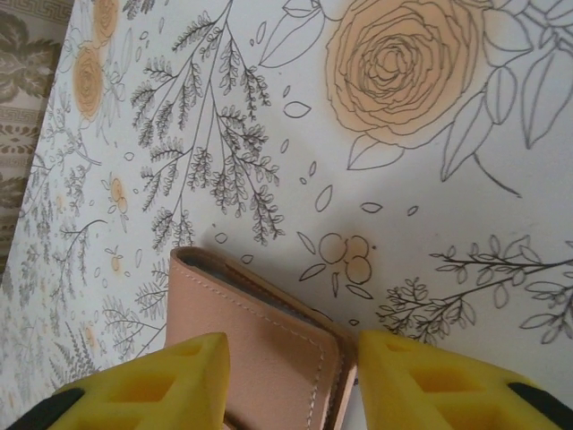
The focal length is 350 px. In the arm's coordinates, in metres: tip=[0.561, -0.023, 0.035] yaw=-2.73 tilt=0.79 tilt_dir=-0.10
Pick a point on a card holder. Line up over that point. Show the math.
Card holder: pixel (269, 349)
Spot straight below the gripper: (293, 348)
Gap right in the picture ≈ -0.007 m
Gap up in the picture ≈ -0.002 m
Picture right, in the arm's axes = (cos(yaw), sin(yaw)) = (cos(-2.73), sin(-2.73)) = (-0.916, -0.400)
Picture up, in the arm's axes = (-sin(yaw), cos(yaw)) = (0.400, -0.916)
Move = gap right × picture right + gap up × picture up = -0.007 × (-0.916, -0.400) + (-0.002) × (0.400, -0.916) = (0.006, 0.005) m
Target = tip + move = (0.561, -0.023) + (0.006, 0.005) = (0.567, -0.018) m
Distance to move = √(0.006² + 0.005²) = 0.008 m
Lined up before moving (within 0.02 m)? 0.008 < 0.02, so yes
